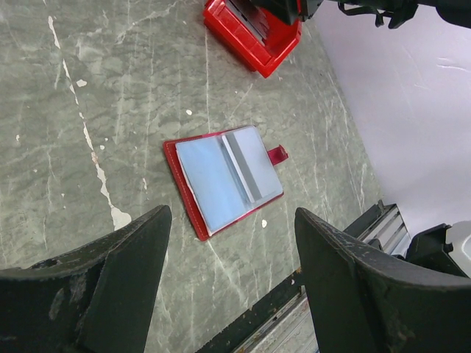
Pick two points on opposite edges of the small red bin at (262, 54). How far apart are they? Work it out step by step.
True size ≈ 12.4 cm
Edge pixels: (205, 24), (290, 51)
Apparent size = √((290 - 205)² + (51 - 24)²) = 89 px
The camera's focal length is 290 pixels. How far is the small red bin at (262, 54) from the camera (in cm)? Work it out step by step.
Distance = focal length × true size / apparent size = 290 × 12.4 / 89 = 40.4 cm
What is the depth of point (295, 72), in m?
0.536
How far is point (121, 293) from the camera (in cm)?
8.7
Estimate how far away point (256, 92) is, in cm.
42.8
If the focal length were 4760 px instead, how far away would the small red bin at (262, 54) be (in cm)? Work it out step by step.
Distance = focal length × true size / apparent size = 4760 × 12.4 / 89 = 663.2 cm
